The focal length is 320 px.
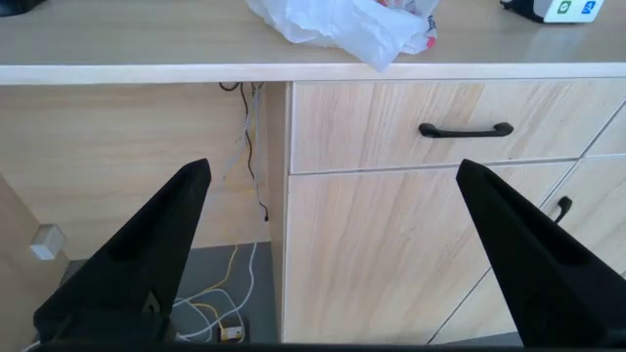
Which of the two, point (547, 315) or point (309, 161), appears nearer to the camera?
point (547, 315)

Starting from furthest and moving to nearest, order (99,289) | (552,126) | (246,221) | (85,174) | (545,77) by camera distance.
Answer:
1. (246,221)
2. (85,174)
3. (552,126)
4. (545,77)
5. (99,289)

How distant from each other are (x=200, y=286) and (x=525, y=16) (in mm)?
1095

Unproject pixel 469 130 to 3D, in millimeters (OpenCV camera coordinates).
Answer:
(180, -58, 367)

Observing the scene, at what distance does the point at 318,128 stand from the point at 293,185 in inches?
3.30

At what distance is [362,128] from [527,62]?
0.18 m

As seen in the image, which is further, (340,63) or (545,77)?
(545,77)

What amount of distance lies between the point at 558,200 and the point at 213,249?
1022 millimetres

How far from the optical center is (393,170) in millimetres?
393

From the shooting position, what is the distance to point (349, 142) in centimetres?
35.2

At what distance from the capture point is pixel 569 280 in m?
0.07

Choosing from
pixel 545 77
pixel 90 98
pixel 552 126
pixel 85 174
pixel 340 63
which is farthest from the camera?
pixel 85 174

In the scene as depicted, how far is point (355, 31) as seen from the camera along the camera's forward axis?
0.28m

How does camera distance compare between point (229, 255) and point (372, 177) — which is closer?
point (372, 177)

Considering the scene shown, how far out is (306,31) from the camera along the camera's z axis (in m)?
0.29

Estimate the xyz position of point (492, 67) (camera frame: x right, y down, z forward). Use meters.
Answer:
(0.177, -0.111, 0.312)

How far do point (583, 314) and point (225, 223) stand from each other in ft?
3.62

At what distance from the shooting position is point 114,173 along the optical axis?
0.90 meters

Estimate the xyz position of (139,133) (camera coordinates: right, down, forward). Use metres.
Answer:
(-0.451, -0.124, 0.831)

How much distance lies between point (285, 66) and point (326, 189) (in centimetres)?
16.5

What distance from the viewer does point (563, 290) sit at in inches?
2.91

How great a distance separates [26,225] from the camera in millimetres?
910

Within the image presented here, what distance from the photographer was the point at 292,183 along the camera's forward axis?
0.38m
